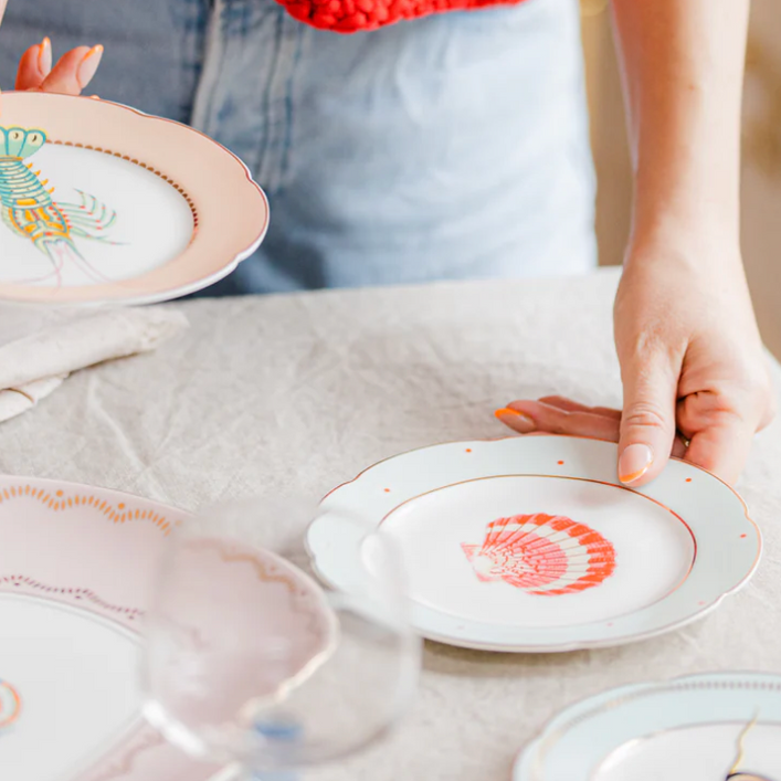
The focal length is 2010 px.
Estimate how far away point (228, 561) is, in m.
0.612
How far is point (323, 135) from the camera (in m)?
0.995
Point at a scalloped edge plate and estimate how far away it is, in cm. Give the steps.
Pixel: (555, 461)
Opposite edges: (318, 520), (760, 555)
Size in pixels = sqrt((760 - 318)^2 + (555 - 520)^2) = 443 px
True size: about 16.8 cm
Depth = focal length * true size / size in pixels = 2010 * 16.8 / 443 = 76.2 cm
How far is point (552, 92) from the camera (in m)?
1.073
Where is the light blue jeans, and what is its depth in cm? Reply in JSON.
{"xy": [313, 96], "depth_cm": 98.7}
